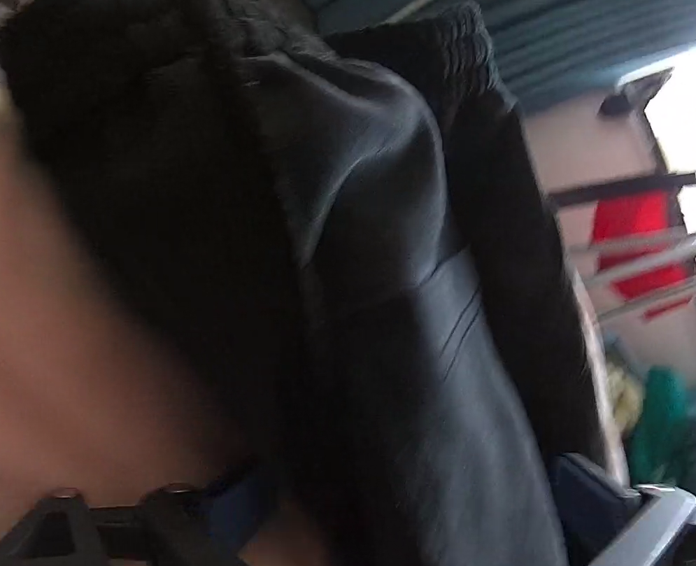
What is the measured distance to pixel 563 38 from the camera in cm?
144.9

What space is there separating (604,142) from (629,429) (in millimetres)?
893

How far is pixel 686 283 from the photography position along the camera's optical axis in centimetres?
94.1

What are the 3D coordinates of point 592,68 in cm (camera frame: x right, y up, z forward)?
(72.0, 67.7, 139.2)

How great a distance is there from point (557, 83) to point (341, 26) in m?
0.79

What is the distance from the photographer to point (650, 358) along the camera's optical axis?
1.45 meters

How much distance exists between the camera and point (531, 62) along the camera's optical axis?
150.3 centimetres

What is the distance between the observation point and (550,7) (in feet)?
4.80

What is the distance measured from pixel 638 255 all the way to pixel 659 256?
0.432ft

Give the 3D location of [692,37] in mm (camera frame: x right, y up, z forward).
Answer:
(1010, 795, 1230)

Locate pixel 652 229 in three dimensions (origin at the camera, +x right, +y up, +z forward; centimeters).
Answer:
(72.3, 14.4, 111.2)

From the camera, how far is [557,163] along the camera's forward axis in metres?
1.57

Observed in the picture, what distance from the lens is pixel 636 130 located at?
143.6 cm

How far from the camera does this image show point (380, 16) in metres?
1.69

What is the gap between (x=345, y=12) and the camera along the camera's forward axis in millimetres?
1728
